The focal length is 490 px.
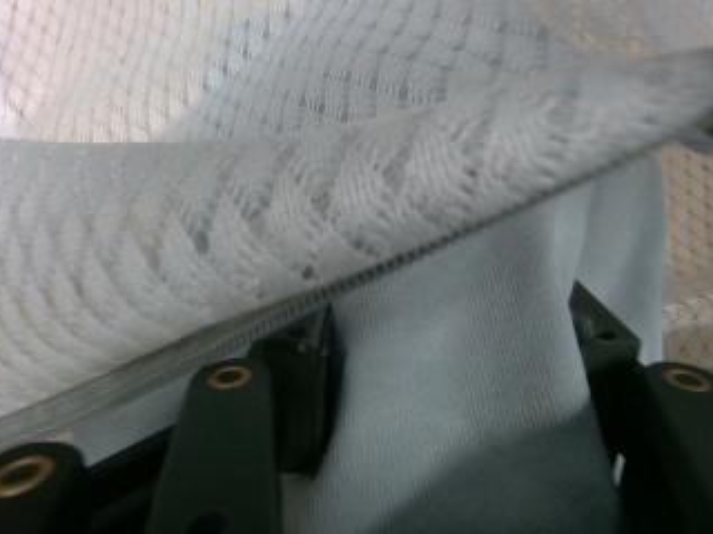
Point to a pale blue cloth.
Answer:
[471, 390]

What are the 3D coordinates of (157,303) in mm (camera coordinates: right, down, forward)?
(-34, 6, 85)

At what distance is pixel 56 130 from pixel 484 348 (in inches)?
5.64

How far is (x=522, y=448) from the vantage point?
0.216 ft

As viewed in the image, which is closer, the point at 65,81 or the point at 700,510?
the point at 700,510

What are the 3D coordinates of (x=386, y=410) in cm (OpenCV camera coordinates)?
(0.5, 2.1, 7.2)

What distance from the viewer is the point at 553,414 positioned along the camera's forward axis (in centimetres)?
6.6

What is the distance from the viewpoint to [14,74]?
0.550 ft

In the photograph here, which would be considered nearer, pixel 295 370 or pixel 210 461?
pixel 210 461

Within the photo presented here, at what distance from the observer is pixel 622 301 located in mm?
120

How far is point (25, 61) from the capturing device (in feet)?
0.551

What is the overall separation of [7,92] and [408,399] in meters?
0.172

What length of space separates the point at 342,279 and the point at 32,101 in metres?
0.148

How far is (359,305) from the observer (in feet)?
0.263

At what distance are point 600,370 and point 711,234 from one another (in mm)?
112

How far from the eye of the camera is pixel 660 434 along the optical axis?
59 mm

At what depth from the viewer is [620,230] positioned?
124 mm

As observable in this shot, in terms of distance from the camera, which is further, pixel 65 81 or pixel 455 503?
pixel 65 81
